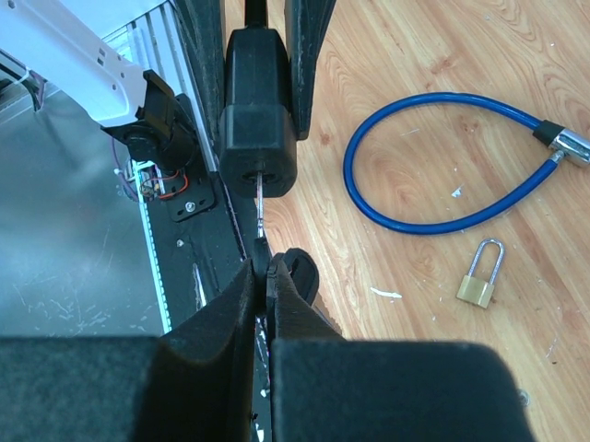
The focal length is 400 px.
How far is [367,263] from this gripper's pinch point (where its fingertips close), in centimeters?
32.2

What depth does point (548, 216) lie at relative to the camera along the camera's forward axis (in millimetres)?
414

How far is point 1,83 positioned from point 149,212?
0.490 m

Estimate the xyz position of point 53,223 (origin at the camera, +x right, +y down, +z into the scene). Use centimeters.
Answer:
(-38.4, 0.4, 61.5)

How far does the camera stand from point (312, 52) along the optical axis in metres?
0.138

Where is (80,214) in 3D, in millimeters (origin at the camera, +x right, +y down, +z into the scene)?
(-334, -11, 604)

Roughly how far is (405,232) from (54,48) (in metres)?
0.385

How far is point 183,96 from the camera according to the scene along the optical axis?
1.993ft

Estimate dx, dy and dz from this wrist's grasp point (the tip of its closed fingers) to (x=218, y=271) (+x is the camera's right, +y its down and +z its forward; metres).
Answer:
(-0.088, 0.046, 0.359)

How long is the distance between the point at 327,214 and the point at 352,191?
41 mm

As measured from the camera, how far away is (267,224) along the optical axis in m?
0.506

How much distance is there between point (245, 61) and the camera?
0.134 m

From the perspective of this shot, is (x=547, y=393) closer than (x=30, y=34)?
No

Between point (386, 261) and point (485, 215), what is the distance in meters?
0.113

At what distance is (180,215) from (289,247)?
0.165m

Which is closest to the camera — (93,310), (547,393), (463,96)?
(547,393)

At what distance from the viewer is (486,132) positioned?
45.7 centimetres

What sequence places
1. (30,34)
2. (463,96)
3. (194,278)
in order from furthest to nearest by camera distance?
(194,278)
(463,96)
(30,34)

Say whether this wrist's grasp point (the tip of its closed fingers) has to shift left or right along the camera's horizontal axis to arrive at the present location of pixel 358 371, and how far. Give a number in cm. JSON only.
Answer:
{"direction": "right", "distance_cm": 1.6}

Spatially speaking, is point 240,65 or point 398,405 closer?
point 398,405

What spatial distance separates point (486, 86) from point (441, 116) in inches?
2.44

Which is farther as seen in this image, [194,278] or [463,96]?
[194,278]

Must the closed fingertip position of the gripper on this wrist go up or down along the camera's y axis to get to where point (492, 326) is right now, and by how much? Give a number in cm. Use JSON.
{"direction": "down", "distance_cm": 8.7}

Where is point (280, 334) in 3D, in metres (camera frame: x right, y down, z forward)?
(-0.003, 0.023, 0.081)

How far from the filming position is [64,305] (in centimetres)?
56.3

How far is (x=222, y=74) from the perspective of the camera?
0.454ft

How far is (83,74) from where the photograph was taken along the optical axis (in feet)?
1.192
